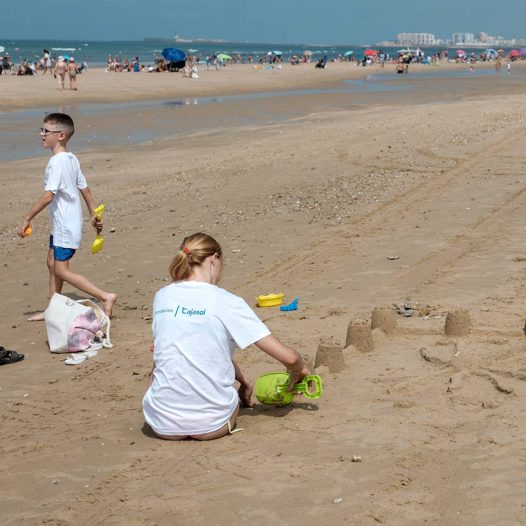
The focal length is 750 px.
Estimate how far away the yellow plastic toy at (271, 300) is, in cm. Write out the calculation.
Endpoints: (256, 300), (283, 296)
Physical size ≈ 25.5 cm
Apparent size = √((283 - 256)² + (300 - 296)²) = 27 px
Depth = focal length · physical size / apparent size = 750 · 25.5 / 27 = 708.3 cm
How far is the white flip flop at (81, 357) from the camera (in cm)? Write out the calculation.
Endpoints: (64, 360), (97, 354)
Physical size ≈ 26.1 cm
Apparent size = √((97 - 64)² + (360 - 354)²) = 34 px
Depth = focal length · physical size / apparent size = 750 · 26.1 / 34 = 575.7 cm
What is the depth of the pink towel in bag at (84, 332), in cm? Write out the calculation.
Endpoints: (89, 307), (89, 347)
Physical size ≈ 31.8 cm
Apparent size = 347 - 307 = 40 px
Depth = focal length · physical size / apparent size = 750 · 31.8 / 40 = 596.2 cm
